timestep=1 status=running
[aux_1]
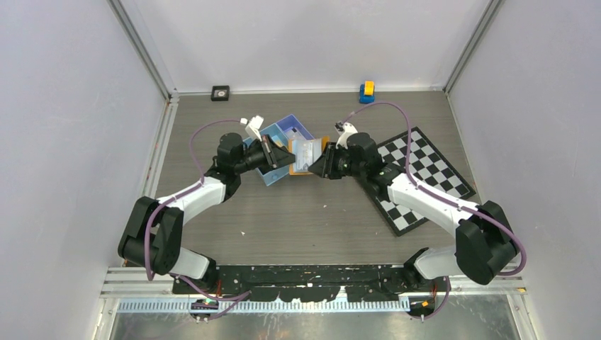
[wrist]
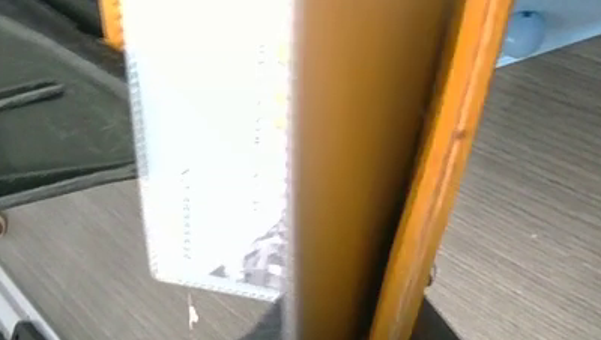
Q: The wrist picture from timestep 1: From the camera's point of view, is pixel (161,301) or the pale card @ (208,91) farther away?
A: Pixel (161,301).
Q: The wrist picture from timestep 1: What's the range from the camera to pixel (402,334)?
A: 91 mm.
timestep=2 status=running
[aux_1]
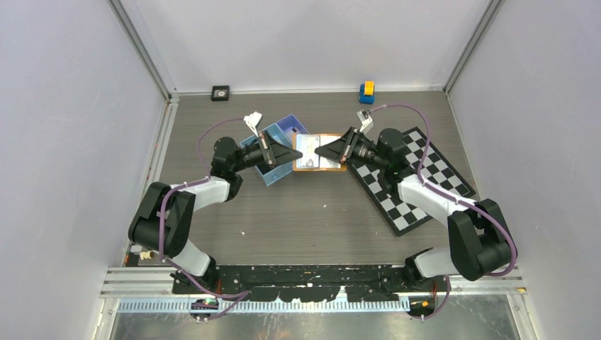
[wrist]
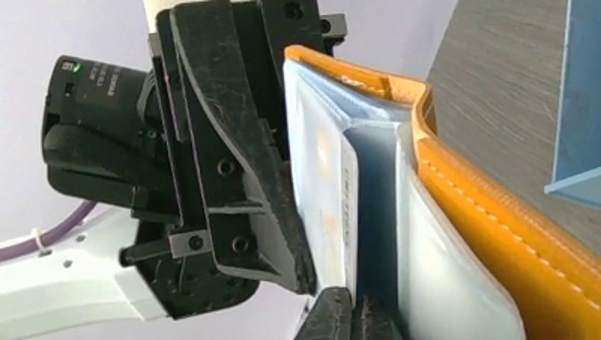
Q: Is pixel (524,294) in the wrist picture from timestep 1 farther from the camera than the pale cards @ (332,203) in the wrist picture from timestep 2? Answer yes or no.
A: Yes.
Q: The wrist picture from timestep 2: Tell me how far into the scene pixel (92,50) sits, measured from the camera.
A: 723 mm.
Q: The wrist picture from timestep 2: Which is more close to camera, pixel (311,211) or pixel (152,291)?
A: Pixel (311,211).
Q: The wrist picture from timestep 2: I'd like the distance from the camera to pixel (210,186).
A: 250 mm.
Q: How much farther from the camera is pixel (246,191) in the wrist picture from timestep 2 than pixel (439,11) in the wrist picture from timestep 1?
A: 164 mm.
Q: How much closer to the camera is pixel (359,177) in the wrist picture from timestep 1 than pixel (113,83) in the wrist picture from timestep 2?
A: 250 mm.
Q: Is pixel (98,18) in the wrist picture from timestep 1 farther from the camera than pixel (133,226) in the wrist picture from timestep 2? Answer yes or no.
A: No.
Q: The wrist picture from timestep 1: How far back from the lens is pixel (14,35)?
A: 154 mm.
